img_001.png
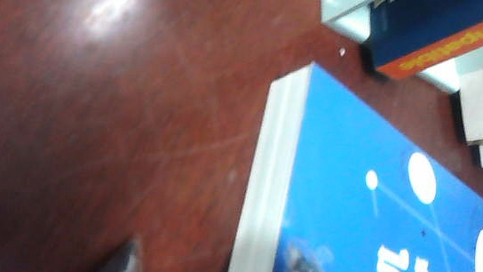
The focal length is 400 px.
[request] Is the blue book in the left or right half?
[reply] right
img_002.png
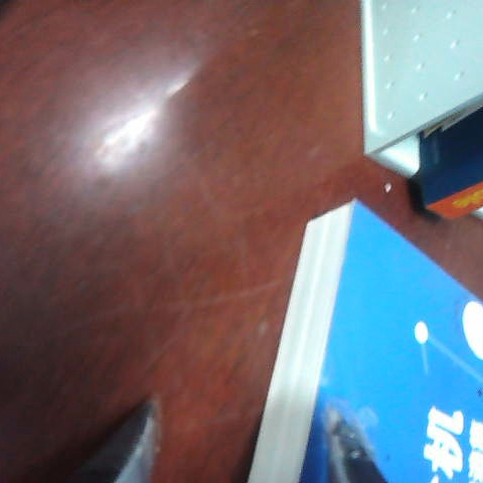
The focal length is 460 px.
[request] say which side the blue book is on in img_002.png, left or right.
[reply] right
